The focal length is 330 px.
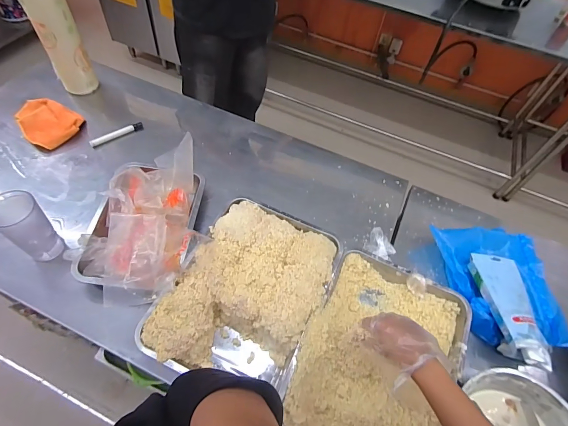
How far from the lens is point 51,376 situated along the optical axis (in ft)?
4.838

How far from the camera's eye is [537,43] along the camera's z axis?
1.704 metres

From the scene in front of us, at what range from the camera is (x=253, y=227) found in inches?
28.19

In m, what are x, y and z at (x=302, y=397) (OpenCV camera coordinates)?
(0.031, 0.307, 0.553)

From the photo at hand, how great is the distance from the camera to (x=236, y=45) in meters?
1.310

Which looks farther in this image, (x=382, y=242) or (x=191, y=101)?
(x=191, y=101)

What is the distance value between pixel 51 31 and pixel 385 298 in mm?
1035

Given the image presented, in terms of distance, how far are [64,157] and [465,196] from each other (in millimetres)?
2297

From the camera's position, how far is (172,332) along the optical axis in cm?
57.9

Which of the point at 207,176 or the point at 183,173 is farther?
the point at 207,176

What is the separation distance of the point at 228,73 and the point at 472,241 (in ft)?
3.605

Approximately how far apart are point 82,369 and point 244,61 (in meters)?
1.515

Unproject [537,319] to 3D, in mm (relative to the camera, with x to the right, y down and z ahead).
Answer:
(538, 225, 710)

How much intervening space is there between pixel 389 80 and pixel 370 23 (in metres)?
0.417

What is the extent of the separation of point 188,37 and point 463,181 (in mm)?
1925

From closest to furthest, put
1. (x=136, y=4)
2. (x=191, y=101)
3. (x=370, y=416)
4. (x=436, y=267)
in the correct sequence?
(x=370, y=416)
(x=436, y=267)
(x=191, y=101)
(x=136, y=4)

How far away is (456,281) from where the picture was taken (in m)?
0.721

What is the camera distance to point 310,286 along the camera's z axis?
2.104ft

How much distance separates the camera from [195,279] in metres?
0.638

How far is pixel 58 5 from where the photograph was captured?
0.826 meters

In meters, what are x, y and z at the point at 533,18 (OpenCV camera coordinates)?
(1.230, -0.954, 1.673)

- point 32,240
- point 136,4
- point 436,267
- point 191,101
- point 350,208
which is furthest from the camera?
point 136,4

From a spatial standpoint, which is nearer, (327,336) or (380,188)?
(327,336)
